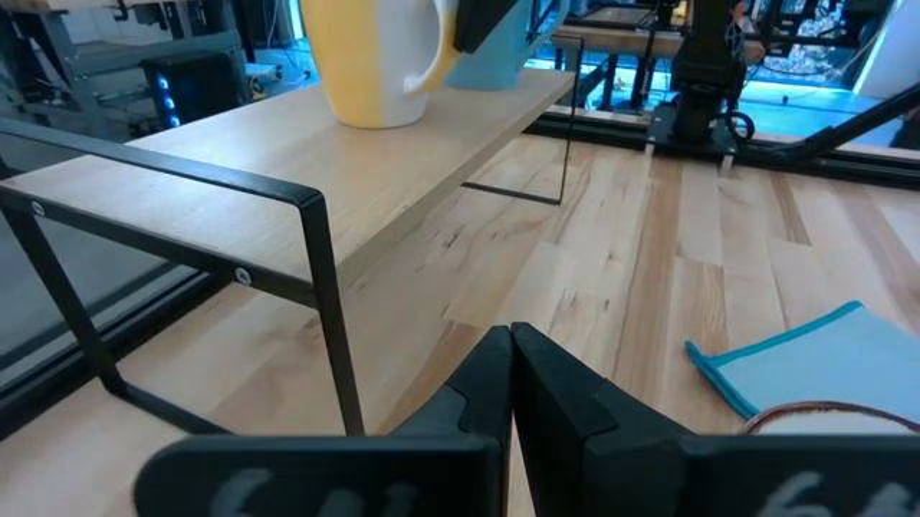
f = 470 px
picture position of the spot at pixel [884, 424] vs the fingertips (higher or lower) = lower
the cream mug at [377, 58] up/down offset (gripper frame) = 7.6cm up
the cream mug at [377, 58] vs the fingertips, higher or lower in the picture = higher
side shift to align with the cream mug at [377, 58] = 6.3cm left
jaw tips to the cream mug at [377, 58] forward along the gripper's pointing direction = 20.3cm
